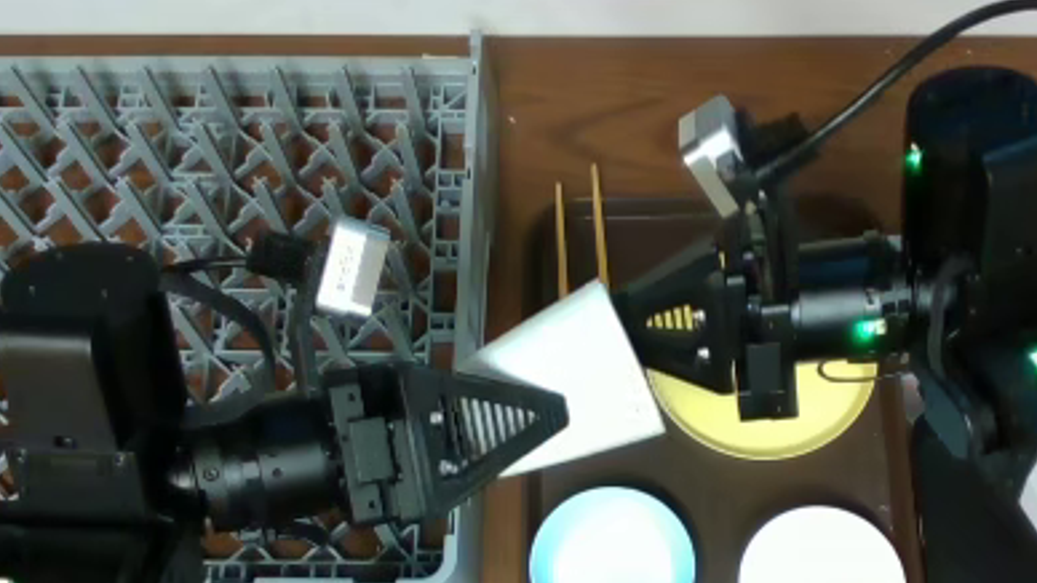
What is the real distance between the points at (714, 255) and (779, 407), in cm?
7.8
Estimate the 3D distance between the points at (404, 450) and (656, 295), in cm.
15.5
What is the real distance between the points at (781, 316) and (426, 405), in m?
0.161
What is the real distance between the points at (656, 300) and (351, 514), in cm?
18.2
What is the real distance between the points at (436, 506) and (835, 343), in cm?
20.3
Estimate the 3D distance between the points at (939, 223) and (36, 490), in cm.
38.2
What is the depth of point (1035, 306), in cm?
53.7
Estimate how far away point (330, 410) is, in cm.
48.8
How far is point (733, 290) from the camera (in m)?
0.559
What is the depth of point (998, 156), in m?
0.482
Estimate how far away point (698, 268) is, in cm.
56.9
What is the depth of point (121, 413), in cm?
45.7
